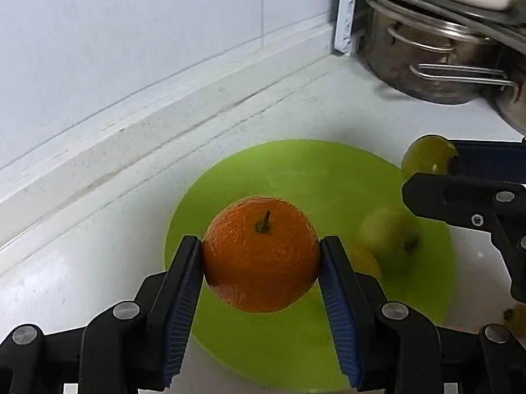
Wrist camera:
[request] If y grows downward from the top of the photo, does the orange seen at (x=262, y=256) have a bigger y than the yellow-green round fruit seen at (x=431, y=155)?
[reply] Yes.
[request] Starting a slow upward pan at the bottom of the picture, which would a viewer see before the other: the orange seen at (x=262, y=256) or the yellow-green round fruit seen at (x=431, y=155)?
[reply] The orange.
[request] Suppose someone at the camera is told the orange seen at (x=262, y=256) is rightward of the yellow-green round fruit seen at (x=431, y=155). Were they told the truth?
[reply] No.
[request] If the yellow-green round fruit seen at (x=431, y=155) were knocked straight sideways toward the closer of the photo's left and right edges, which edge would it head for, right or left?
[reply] Right.
